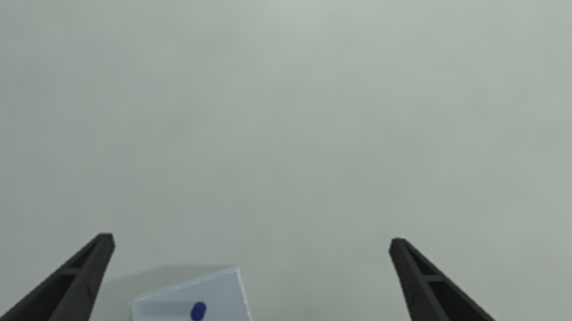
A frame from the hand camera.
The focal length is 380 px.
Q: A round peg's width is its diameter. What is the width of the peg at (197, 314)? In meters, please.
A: 0.008
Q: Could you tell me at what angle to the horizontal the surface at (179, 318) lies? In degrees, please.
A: 0
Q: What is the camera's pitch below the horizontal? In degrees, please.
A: 80
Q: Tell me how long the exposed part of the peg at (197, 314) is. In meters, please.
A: 0.015
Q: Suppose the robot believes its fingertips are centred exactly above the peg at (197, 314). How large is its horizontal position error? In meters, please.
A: 0.060
